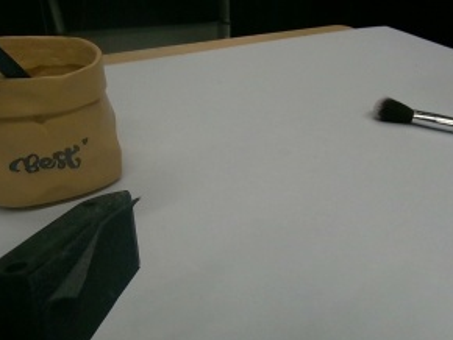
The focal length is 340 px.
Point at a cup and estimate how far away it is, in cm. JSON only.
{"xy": [35, 133], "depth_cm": 17.2}
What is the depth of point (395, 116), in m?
0.311
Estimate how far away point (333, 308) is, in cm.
16.4
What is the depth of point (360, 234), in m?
0.203
